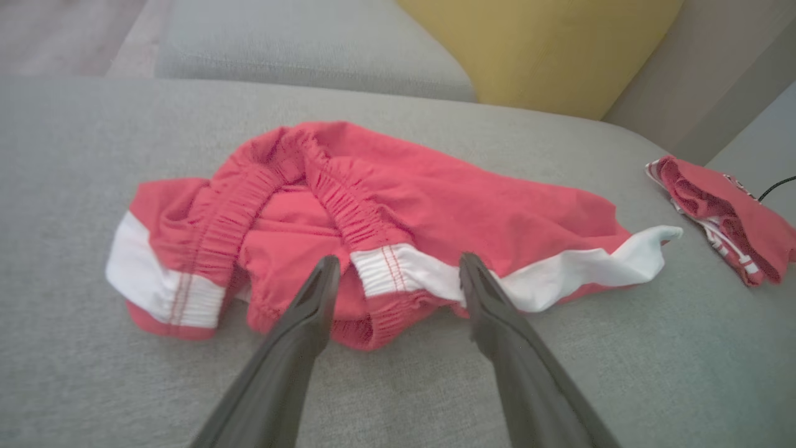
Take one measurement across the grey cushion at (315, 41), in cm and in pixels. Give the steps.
Physical span ~ 50.2 cm
Edges: (167, 29), (446, 52)
Apparent span = sqrt((446 - 167)**2 + (52 - 29)**2) = 280 px
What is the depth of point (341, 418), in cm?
13.4
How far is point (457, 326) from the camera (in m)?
0.174
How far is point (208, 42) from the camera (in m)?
0.421
